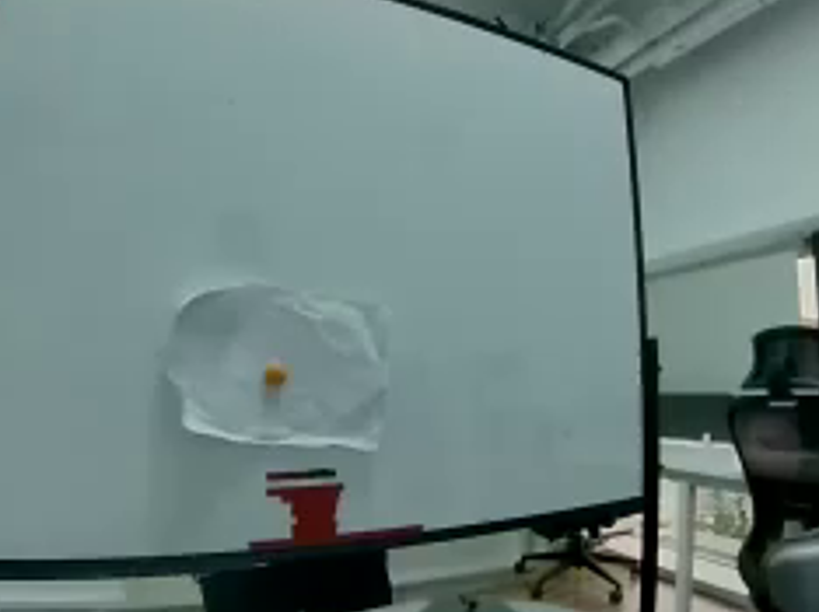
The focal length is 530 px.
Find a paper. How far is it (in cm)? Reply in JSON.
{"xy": [264, 365], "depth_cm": 67.7}
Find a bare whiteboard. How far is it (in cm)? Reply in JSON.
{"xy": [169, 120], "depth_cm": 63.6}
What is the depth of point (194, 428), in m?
0.61
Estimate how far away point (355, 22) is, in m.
0.78
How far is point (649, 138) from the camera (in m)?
3.08
